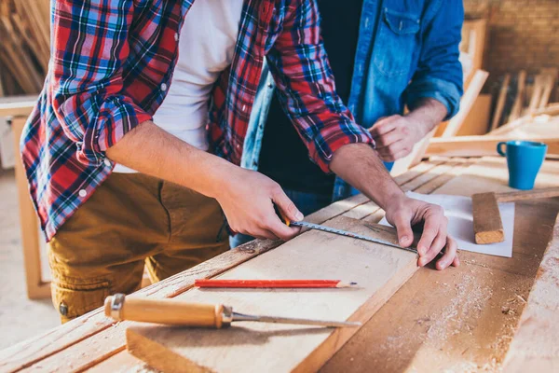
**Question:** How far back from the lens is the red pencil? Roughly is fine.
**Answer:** 87 centimetres, roughly.

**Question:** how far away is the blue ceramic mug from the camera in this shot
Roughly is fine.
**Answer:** I'd estimate 128 centimetres.

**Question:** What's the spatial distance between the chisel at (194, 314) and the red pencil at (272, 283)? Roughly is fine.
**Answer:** Around 12 centimetres.

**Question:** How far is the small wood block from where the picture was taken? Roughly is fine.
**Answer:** Around 107 centimetres.

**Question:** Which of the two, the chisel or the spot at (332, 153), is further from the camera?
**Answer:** It would be the spot at (332, 153).

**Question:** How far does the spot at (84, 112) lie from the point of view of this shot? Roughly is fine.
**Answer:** I'd estimate 97 centimetres.

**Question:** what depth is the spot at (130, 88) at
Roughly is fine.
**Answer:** 108 centimetres from the camera.

